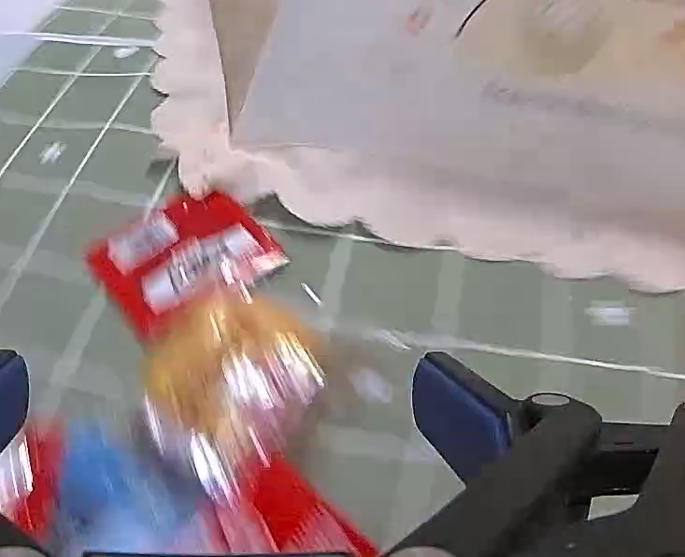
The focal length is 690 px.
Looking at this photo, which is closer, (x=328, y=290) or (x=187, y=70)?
(x=328, y=290)

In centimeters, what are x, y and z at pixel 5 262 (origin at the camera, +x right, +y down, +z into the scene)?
(-16.0, -0.5, 30.7)

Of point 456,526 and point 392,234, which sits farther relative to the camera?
point 392,234

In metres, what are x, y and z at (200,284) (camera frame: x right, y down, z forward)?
(-0.062, 0.003, 0.301)

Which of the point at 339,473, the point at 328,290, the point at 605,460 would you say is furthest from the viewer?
the point at 328,290

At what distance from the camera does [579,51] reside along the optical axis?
11.55 inches

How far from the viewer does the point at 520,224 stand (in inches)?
12.52

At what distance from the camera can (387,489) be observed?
247 millimetres

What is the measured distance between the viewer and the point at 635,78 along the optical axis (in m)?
0.291

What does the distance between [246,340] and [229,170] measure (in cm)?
11.3

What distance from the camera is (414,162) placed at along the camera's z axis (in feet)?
1.069

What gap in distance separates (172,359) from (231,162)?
12.9cm

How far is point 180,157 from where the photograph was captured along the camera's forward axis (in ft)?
1.137

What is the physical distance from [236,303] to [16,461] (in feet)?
0.345

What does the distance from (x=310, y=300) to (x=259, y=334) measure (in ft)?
0.142

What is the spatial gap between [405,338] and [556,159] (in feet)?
0.359

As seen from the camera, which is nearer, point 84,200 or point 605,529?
point 605,529

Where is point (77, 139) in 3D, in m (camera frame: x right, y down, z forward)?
(-0.146, -0.076, 0.362)

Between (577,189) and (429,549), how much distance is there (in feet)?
0.898

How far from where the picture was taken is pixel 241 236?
1.040ft

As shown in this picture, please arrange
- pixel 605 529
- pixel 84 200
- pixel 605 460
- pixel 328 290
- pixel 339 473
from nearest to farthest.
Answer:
1. pixel 605 529
2. pixel 605 460
3. pixel 339 473
4. pixel 328 290
5. pixel 84 200

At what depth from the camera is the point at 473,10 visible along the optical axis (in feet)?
0.978

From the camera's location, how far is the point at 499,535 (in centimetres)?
6.7
